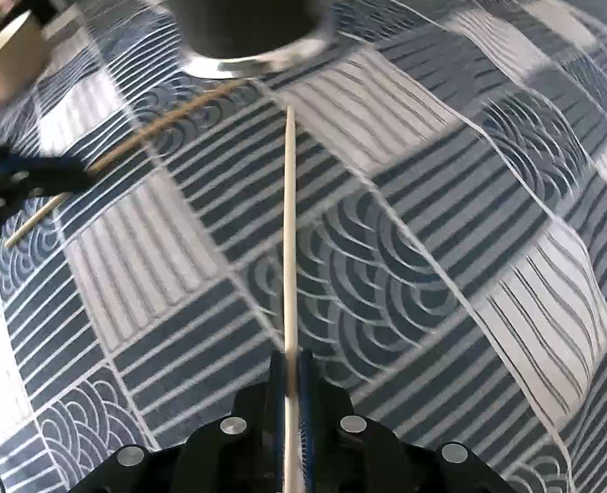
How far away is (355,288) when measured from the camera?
0.134 meters

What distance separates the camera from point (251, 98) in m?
0.176

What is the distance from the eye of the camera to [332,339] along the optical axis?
0.420ft

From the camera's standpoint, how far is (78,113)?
197 millimetres

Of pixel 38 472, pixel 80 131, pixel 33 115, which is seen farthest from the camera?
pixel 33 115

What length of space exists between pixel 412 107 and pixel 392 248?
0.279 feet

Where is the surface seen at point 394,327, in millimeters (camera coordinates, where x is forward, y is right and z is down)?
(127, 37, 32)

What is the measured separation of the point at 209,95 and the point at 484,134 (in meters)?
0.160

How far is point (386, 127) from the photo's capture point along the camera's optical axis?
161 mm

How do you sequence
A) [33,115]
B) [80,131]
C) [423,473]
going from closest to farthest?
[423,473] < [80,131] < [33,115]

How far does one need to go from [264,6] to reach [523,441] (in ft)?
0.820

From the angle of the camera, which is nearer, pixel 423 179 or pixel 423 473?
pixel 423 473

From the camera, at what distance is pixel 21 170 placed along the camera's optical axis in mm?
123

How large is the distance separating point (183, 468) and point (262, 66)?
0.203 meters

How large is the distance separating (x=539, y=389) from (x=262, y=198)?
0.516 ft

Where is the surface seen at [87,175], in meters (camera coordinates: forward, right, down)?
(0.164, -0.128, -0.046)

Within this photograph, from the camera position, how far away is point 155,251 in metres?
0.148

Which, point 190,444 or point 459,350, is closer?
point 190,444

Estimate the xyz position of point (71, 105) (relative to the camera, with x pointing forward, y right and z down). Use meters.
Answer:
(0.203, -0.185, -0.121)

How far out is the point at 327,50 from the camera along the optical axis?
7.35 inches

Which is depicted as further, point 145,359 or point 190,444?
point 145,359

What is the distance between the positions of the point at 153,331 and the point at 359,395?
9.4cm

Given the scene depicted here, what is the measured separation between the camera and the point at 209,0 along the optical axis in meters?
0.137
